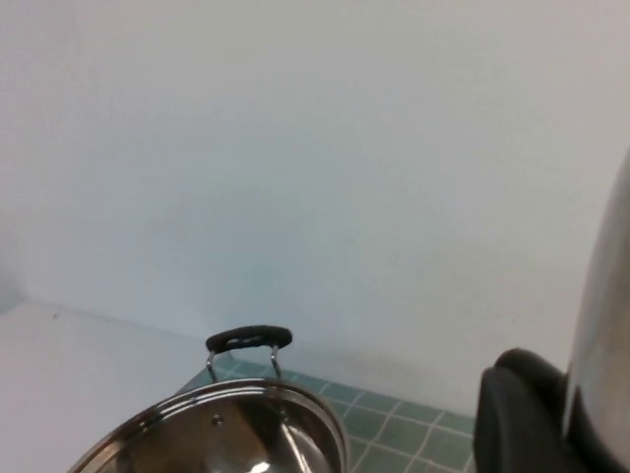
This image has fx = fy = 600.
Does pixel (409, 212) lie beyond 1000 mm of the camera?
No.
I'd like to know the distance between pixel (194, 69) and pixel (532, 85). Answer in millimetres.
326
In three-dimensional space, how far apart are pixel (359, 143) and pixel (530, 96) (millimetres)?
150
